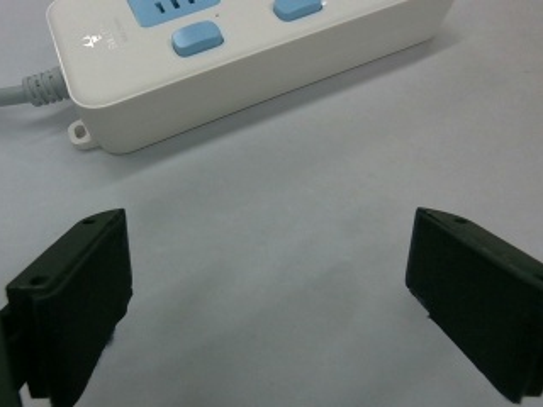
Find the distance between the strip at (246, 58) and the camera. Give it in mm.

The strip at (246, 58) lies at roughly 133 millimetres from the camera.

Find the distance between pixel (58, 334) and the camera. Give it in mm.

Pixel (58, 334) lies at roughly 60 millimetres from the camera.

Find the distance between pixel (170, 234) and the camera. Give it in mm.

Pixel (170, 234) lies at roughly 130 millimetres from the camera.

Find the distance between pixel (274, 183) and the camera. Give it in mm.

Pixel (274, 183) lies at roughly 141 millimetres from the camera.

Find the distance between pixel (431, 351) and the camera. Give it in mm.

Pixel (431, 351) lies at roughly 116 millimetres from the camera.

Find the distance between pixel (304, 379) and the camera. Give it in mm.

Pixel (304, 379) lies at roughly 111 millimetres from the camera.

